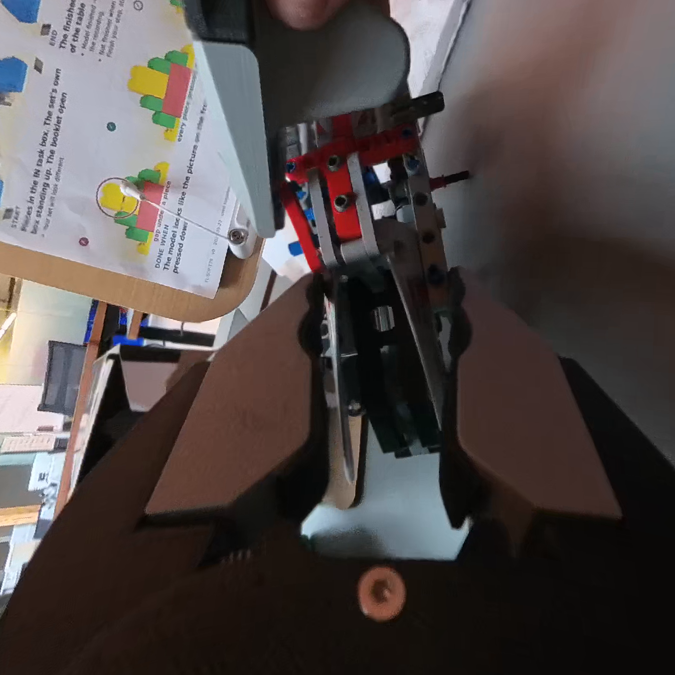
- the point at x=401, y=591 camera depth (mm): 52
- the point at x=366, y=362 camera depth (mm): 139
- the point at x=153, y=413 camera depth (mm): 85
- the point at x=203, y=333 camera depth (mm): 1827
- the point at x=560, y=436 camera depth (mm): 71
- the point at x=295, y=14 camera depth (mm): 100
